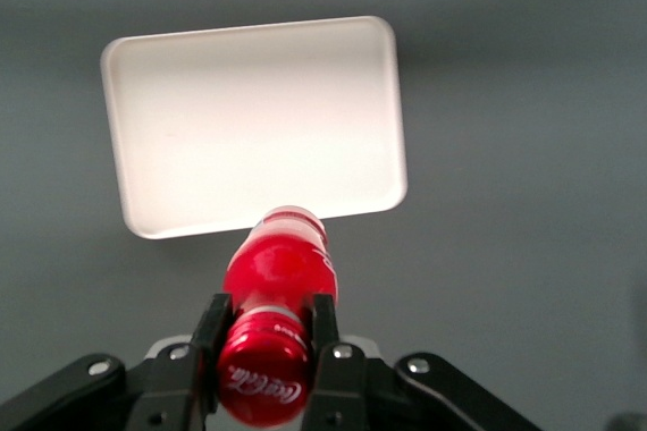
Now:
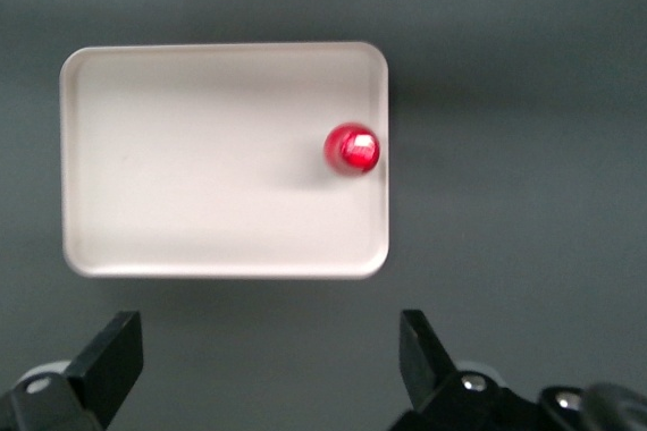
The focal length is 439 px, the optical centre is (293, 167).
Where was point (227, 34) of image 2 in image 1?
[250, 16]
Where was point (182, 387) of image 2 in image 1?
hidden
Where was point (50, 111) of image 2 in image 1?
[94, 99]
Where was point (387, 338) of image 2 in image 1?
[409, 259]
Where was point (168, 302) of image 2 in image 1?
[225, 255]
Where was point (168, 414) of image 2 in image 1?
hidden
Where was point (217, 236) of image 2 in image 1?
[261, 194]
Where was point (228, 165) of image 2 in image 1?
[264, 131]
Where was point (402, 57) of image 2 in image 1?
[401, 25]
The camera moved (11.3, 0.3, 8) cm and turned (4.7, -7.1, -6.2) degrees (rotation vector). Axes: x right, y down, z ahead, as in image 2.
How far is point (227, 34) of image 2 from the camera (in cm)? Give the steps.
In image 1: (250, 16)
Lens distortion: small
Corrected for the turn = (250, 16) rotated by (-4.7, 7.1, 6.2) degrees = (319, 55)
Disparity in x = 319 - 227 = 92 px
Pixels from centre = 319 - 293 = 26 px
Depth = (focal length · move right - pixels from centre · move ahead) / disparity = (439 · 11.3 - 26 · 8) / 92 = (4960.7 - 208) / 92 = 4752.7 / 92 = 51.7 cm
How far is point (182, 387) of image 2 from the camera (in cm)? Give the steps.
In image 1: hidden, so can't triangulate
Estimated depth ≈ 51.4 cm
